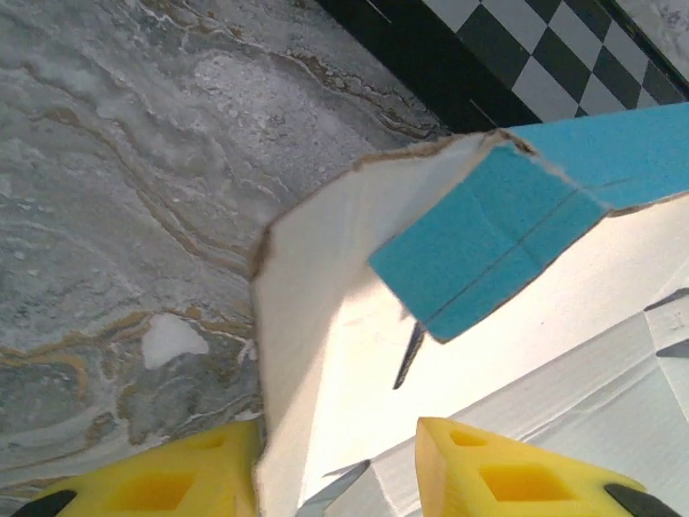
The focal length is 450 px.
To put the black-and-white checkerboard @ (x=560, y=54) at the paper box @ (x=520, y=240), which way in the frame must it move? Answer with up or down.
down
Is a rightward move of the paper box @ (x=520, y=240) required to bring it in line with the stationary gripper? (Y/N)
N
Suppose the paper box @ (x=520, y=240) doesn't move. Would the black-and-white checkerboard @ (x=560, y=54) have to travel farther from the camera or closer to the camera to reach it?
closer
